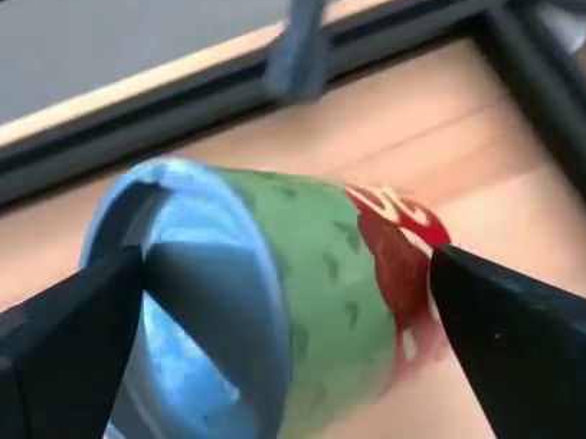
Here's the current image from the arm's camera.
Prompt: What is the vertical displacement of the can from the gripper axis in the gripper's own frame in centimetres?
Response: up 1.3 centimetres

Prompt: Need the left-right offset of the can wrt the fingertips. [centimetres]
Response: left 0.3 centimetres

